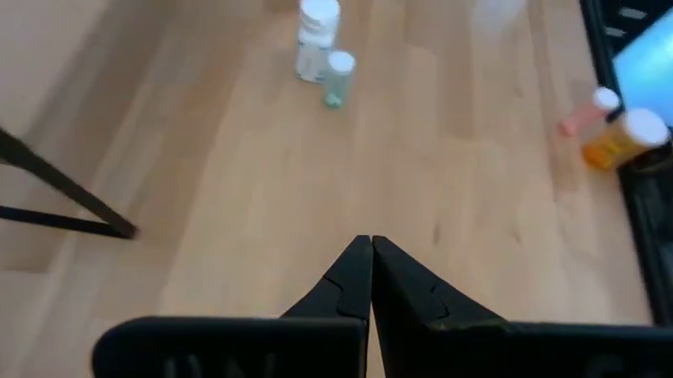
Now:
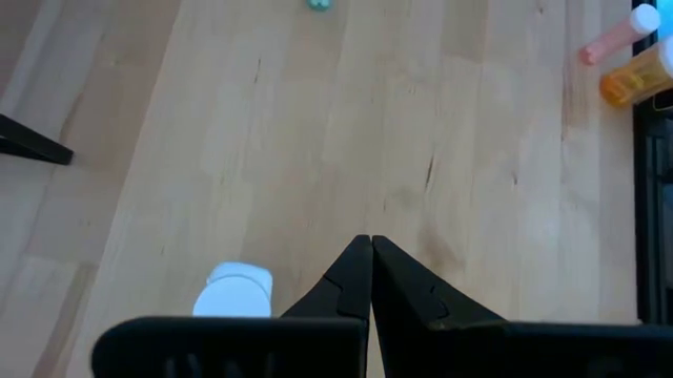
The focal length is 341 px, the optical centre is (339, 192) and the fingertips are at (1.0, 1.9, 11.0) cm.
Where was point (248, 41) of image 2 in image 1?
[278, 134]
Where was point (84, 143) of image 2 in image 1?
[147, 220]
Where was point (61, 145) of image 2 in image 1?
[127, 221]
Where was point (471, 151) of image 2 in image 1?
[474, 216]
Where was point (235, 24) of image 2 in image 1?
[267, 122]
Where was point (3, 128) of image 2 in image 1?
[84, 200]
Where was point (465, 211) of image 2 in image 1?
[474, 269]
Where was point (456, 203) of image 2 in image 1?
[465, 262]
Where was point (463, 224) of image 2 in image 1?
[474, 281]
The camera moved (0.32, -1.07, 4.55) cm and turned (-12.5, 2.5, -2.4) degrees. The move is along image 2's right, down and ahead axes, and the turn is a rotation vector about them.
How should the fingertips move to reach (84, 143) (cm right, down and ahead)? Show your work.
In image 1: (147, 220)
Lens distortion: small
With the camera's turn undone = (147, 220) rotated by (12.5, -2.5, 2.4) degrees = (126, 136)
Parallax in x = 126 - 84 = 42 px
Pixels from centre = 126 - 339 = -213 px
Depth = (focal length · move right - pixels from centre · move ahead) / parallax = (341 · 0.32 - (-213) · 4.55) / 42 = (109.12 - (-969.15)) / 42 = 1078.27 / 42 = 25.7 cm
Right of the camera ≈ -19.5 cm
Down from the camera ≈ -3.7 cm
From the fingertips = (right, down, depth) - fingertips = (-19.5, -3.7, 25.7) - (1.0, 1.9, 11.0) = (-20.5, -5.6, 14.7) cm
Between the fingers? no
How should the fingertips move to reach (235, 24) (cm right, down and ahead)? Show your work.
In image 1: (267, 122)
Lens distortion: small, but the point shifts too little to triangulate reliably
Estimated depth ≈ 29.0 cm
Right of the camera ≈ -9.0 cm
Down from the camera ≈ -14.4 cm
From the fingertips = (right, down, depth) - fingertips = (-9.0, -14.4, 29.0) - (1.0, 1.9, 11.0) = (-10.0, -16.3, 18.0) cm
Between the fingers? no
